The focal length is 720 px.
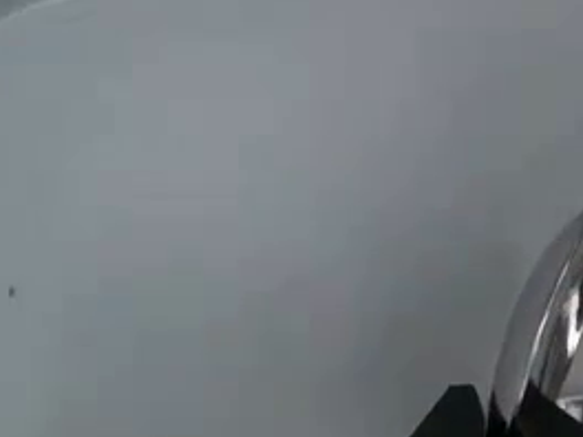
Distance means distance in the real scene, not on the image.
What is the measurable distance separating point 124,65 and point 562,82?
0.252 feet

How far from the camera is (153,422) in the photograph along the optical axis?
0.427ft

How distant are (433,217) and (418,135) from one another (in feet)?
0.048

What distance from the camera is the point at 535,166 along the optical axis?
12.3 centimetres

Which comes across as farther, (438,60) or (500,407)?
(438,60)

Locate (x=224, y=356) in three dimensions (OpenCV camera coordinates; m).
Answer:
(-0.011, 0.025, 0.129)

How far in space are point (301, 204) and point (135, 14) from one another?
0.044m

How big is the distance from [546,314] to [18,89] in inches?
3.95

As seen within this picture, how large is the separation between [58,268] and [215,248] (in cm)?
2.8

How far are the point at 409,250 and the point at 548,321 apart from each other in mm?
28

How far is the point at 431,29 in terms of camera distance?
0.127 metres

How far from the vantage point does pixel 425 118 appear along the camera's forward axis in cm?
12.6

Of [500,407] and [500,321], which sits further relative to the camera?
[500,321]

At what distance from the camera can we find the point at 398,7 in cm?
12.8

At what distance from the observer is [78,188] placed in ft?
0.441

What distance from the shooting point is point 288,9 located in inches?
5.17

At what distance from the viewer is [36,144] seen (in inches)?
5.35

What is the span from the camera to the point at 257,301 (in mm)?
129

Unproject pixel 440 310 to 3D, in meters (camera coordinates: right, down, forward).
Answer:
(0.026, 0.016, 0.123)

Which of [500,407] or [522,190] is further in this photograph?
[522,190]

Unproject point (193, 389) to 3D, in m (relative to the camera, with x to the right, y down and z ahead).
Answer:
(-0.017, 0.031, 0.130)
